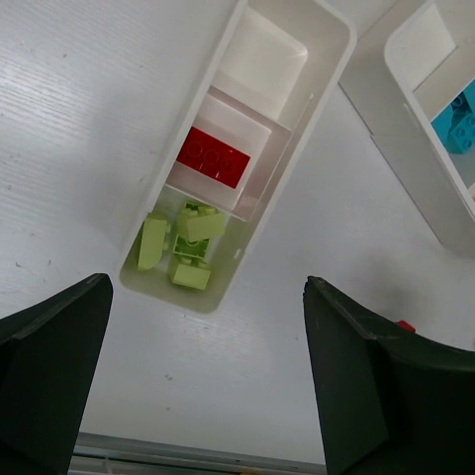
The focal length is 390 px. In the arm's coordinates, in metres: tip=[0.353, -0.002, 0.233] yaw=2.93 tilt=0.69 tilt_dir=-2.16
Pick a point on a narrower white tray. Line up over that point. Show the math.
Narrower white tray: pixel (335, 59)
Going straight down, the gripper lands at: (148, 212)
Gap right in the picture ≈ 0.153 m
Gap up in the picture ≈ 0.118 m
Picture right, in the arm's axes = (cos(yaw), sin(yaw)) = (cos(2.93), sin(2.93)) = (-0.978, 0.210)
Picture up, in the arm's axes = (-sin(yaw), cos(yaw)) = (-0.210, -0.978)
Move = gap right × picture right + gap up × picture up = 0.153 × (-0.978, 0.210) + 0.118 × (-0.210, -0.978) = (-0.174, -0.083) m
Target = tip + move = (0.353, -0.002) + (-0.174, -0.083) = (0.179, -0.085) m
Distance to move = √((-0.174)² + (-0.083)²) = 0.193 m
Already lined up (within 0.02 m)? 0.193 ≥ 0.02, so no
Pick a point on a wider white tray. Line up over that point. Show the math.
Wider white tray: pixel (425, 41)
Going straight down, the gripper lands at: (148, 212)
Gap right in the picture ≈ 0.280 m
Gap up in the picture ≈ 0.152 m
Picture right, in the arm's axes = (cos(yaw), sin(yaw)) = (cos(2.93), sin(2.93)) = (-0.978, 0.210)
Picture up, in the arm's axes = (-sin(yaw), cos(yaw)) = (-0.210, -0.978)
Move = gap right × picture right + gap up × picture up = 0.280 × (-0.978, 0.210) + 0.152 × (-0.210, -0.978) = (-0.306, -0.090) m
Target = tip + move = (0.353, -0.002) + (-0.306, -0.090) = (0.047, -0.092) m
Distance to move = √((-0.306)² + (-0.090)²) = 0.319 m
Already lined up (within 0.02 m)? 0.319 ≥ 0.02, so no
